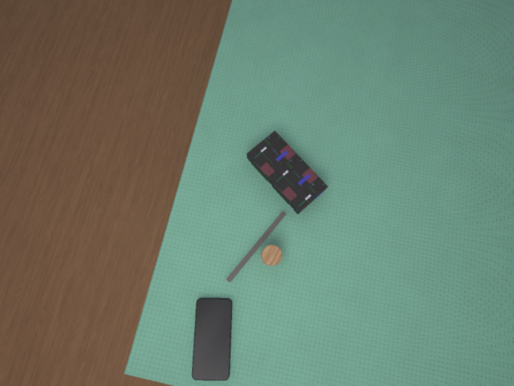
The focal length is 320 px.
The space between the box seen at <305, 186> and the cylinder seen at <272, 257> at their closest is 8.2 cm.
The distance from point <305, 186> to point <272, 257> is 15.7 cm.
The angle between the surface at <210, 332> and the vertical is 90 deg.
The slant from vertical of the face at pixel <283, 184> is 90 deg.
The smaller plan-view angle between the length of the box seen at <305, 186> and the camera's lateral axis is 49 deg.
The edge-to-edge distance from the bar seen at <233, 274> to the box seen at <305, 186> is 1.7 cm.
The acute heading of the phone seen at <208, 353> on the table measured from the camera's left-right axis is 89 deg.
